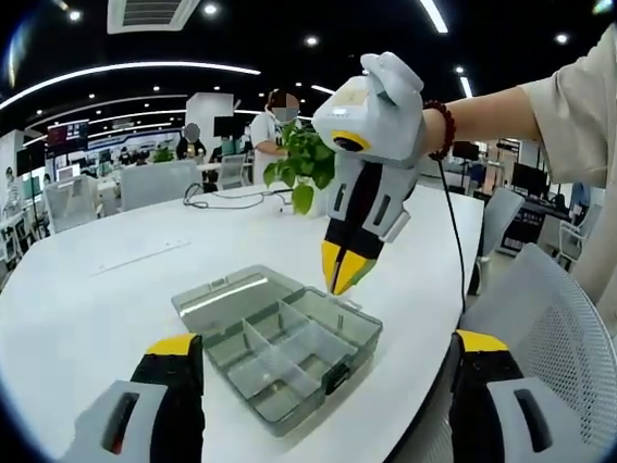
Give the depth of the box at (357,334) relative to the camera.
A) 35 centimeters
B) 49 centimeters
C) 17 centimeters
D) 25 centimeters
D

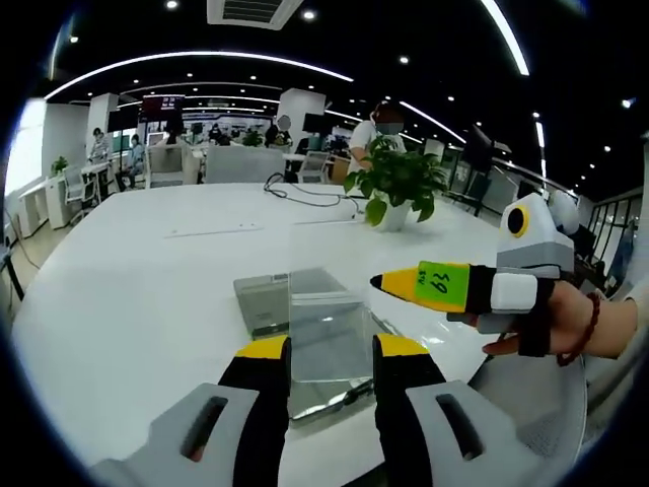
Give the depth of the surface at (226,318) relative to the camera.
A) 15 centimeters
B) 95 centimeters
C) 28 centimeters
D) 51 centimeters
C

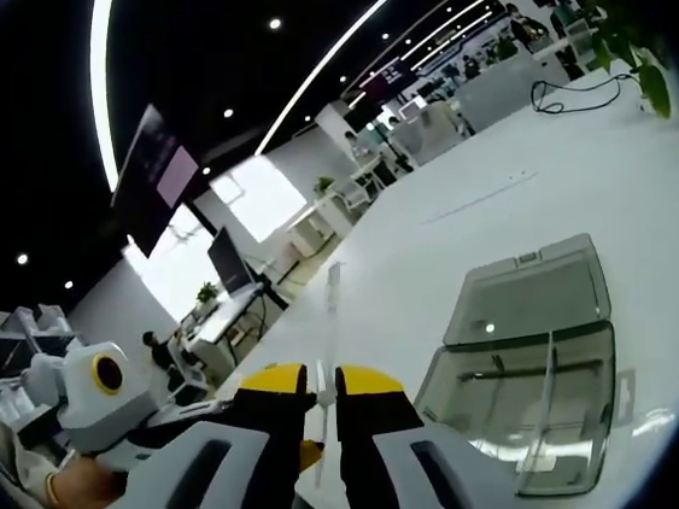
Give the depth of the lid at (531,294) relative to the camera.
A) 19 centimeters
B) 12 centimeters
A

